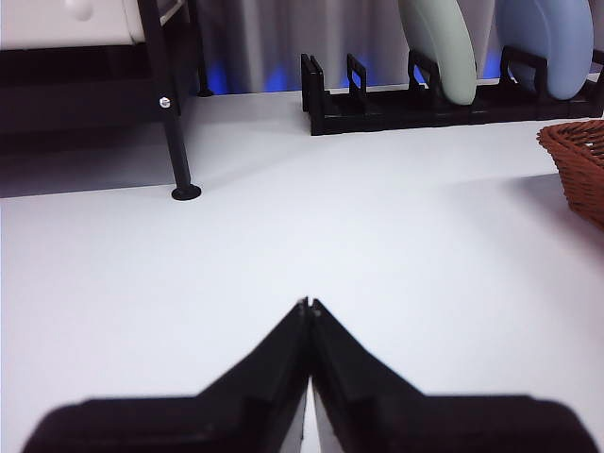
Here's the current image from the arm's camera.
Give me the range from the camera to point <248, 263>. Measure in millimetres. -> 324 millimetres.
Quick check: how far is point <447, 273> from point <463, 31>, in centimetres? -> 31.6 centimetres.
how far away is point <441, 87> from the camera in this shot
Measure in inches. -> 21.5 inches.
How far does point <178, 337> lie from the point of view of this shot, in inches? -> 10.4 inches.
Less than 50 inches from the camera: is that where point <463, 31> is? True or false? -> True.
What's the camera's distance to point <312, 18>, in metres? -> 0.689 metres.
